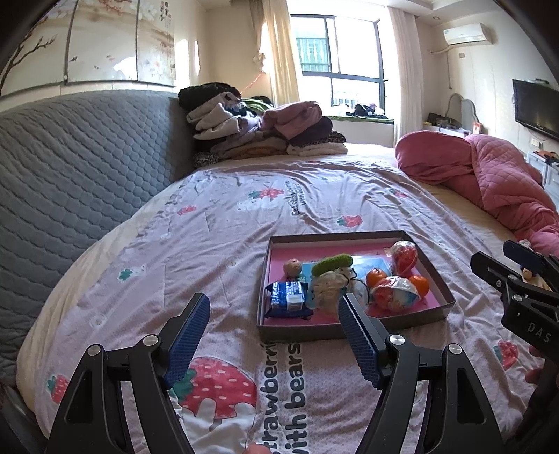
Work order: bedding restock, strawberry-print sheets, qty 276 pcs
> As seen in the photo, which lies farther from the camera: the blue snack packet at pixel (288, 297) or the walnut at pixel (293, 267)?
That's the walnut.
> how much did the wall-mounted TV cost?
Can't tell from the photo.
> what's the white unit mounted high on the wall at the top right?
It's a wall-mounted air conditioner.
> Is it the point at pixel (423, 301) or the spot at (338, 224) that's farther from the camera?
The spot at (338, 224) is the more distant one.
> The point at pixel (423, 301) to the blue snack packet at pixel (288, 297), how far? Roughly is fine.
22cm
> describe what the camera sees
A bedroom with a strawberry-print sheet on the bed, a box of assorted small items in the middle, folded clothes and bedding behind it, and black gripper fingers at the lower edges.
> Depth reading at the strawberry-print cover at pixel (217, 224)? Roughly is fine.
56cm.
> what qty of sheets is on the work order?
276 pcs
